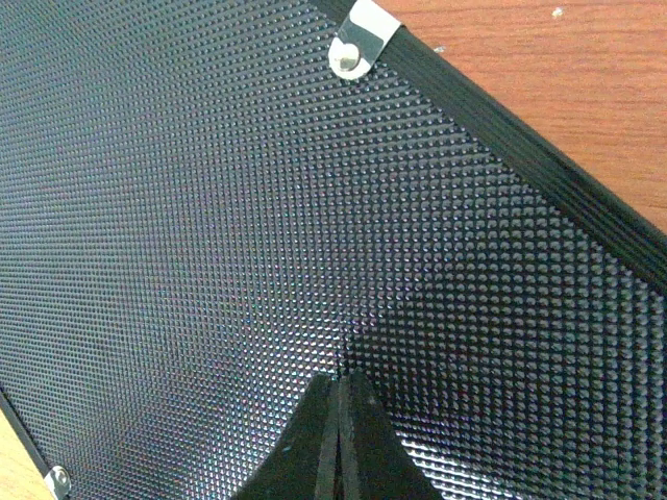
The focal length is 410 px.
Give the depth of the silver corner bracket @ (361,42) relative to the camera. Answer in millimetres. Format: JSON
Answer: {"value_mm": 80}
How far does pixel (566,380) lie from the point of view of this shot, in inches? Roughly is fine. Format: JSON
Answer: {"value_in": 3}
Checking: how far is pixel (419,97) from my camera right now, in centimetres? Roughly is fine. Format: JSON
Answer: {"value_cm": 8}
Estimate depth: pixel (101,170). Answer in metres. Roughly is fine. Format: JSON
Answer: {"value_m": 0.12}
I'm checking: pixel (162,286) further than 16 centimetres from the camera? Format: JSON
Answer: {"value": false}
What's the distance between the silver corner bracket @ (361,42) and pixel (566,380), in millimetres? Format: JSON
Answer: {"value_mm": 75}
